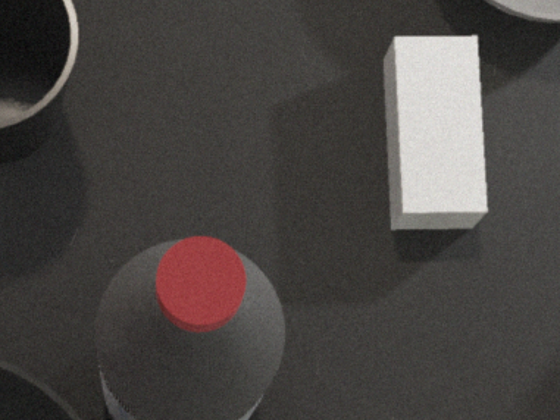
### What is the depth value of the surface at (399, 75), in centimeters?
86.0 cm from the camera.

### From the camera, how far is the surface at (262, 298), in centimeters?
About 66.0 cm from the camera.

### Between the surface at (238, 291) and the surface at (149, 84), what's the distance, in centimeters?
34.4 cm

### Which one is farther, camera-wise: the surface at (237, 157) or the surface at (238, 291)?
the surface at (237, 157)

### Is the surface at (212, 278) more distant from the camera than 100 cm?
No.

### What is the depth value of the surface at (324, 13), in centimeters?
It's about 90.7 cm away.

